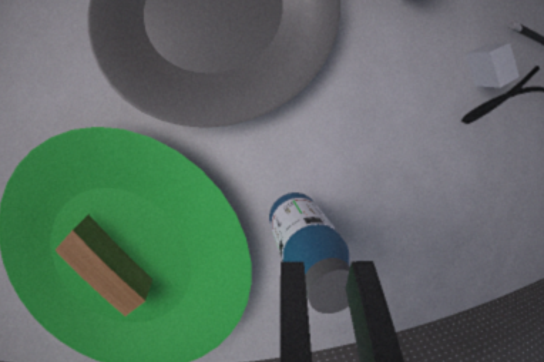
At what distance from the camera does the block seen at column 106, row 265 appear? -> 0.213 m.
Please report the distance between the fingertips and the block seen at column 493, row 64. -> 0.260 m.
How far must you still advance to be level with the plate seen at column 145, row 227? -> 0.128 m.
